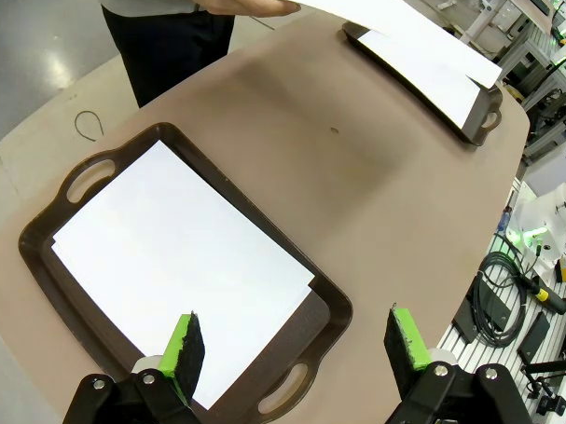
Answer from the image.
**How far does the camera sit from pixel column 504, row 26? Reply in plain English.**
282.2 cm from the camera.

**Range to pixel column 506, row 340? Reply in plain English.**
63.7 cm, roughly.

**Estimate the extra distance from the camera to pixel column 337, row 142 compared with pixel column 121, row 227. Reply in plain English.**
13.4 cm.

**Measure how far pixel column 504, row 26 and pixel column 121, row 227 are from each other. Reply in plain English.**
About 424.0 cm, straight-line.

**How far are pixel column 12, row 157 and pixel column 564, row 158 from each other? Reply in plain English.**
About 305.3 cm.

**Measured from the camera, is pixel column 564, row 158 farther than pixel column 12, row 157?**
Yes

